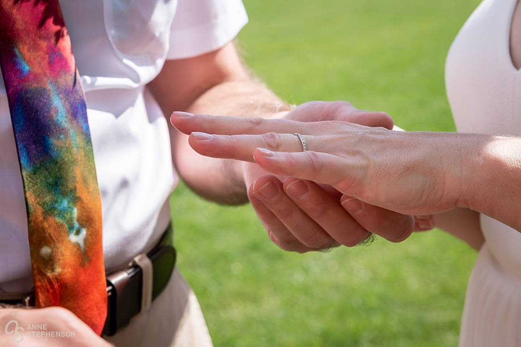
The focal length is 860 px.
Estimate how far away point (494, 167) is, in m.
0.633
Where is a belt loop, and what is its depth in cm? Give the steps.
Pixel: (145, 280)
Opposite edges: (143, 254), (147, 310)
Apparent size = √((147 − 143)² + (310 − 254)²) = 56 px
Actual size ≈ 5.0 cm
Depth = focal length × actual size ÷ apparent size = 860 × 5.0 ÷ 56 = 76.8 cm
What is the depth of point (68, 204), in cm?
67.3
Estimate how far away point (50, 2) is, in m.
0.684
